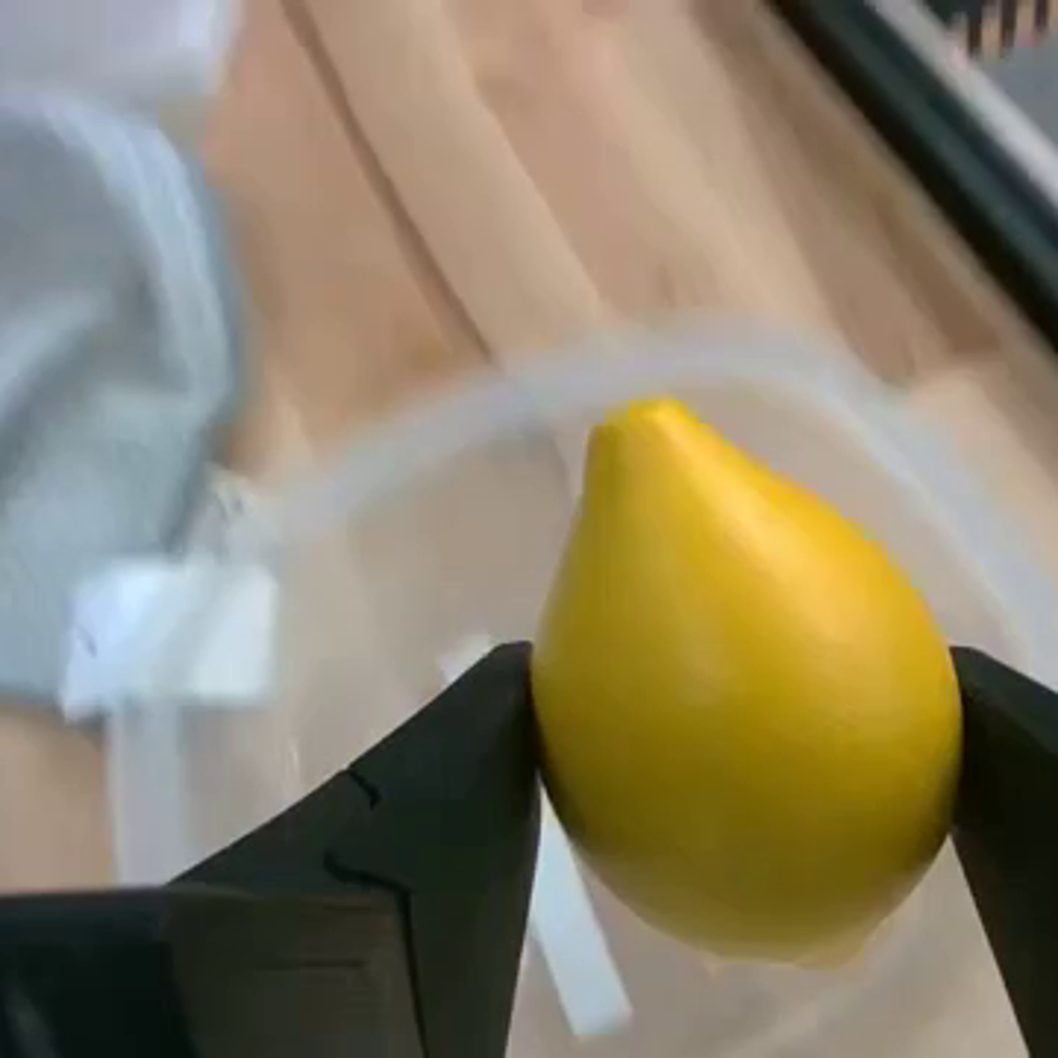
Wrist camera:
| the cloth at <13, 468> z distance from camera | 24.0 centimeters |
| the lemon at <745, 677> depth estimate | 8.3 centimeters |
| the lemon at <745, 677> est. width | 4.4 centimeters |
